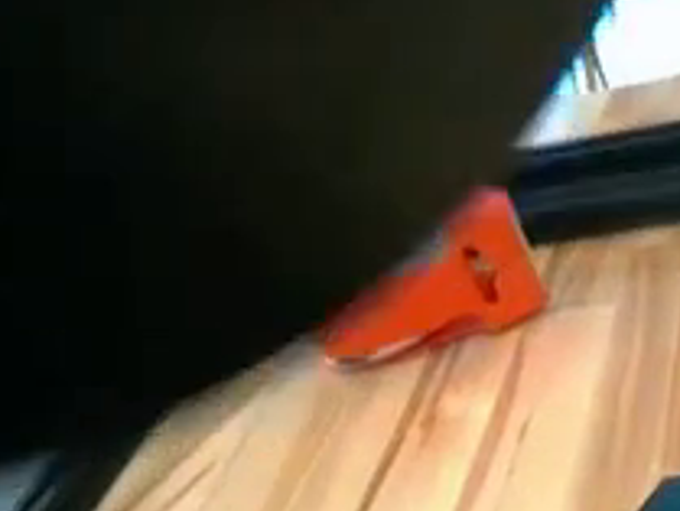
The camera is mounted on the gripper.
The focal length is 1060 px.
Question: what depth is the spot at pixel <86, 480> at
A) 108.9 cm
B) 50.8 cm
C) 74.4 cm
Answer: B

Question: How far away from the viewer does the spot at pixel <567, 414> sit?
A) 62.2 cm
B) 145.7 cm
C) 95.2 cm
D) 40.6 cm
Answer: D

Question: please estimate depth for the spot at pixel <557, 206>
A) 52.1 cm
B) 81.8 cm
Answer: A

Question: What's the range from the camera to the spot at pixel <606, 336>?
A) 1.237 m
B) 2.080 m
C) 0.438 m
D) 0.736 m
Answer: C

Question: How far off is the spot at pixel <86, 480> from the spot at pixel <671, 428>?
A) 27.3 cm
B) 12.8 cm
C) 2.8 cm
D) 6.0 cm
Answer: A

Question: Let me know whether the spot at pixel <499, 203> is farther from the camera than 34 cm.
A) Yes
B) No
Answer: A

